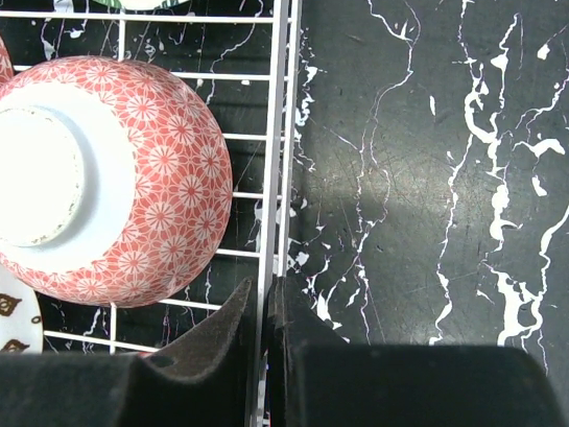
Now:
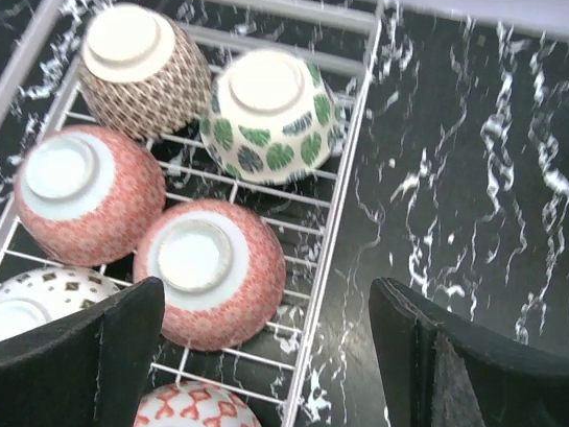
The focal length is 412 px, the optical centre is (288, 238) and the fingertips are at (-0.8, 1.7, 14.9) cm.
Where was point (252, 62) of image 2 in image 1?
out of view
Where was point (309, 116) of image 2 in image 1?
out of view
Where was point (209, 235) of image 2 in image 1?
[38, 131]
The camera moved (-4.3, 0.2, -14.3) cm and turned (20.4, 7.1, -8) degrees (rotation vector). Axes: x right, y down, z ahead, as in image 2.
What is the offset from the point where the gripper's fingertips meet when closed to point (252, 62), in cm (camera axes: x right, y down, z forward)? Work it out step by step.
Same point in image 1: out of view, so can't triangulate
Depth ≈ 31.5 cm
Right of the camera ≈ -2.8 cm
Down from the camera ≈ -13.6 cm
From the fingertips = (right, down, depth) - fingertips = (-2.8, -13.6, 31.5) - (-0.8, 1.7, 14.9) = (-2.0, -15.3, 16.6) cm
If I closed now, would that point be between the fingertips? no
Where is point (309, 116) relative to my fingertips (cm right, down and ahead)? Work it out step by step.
Same point in image 1: out of view, so can't triangulate
Depth ≈ 31.4 cm
Right of the camera = (x - centre x) · depth / focal length = (309 - 288) · 31.4 / 412 = 1.6 cm
Down from the camera = (y - centre y) · depth / focal length = (116 - 238) · 31.4 / 412 = -9.3 cm
From the fingertips = (right, down, depth) - fingertips = (1.6, -9.3, 31.4) - (-0.8, 1.7, 14.9) = (2.4, -11.0, 16.5) cm
If I closed now, would that point be between the fingertips? no
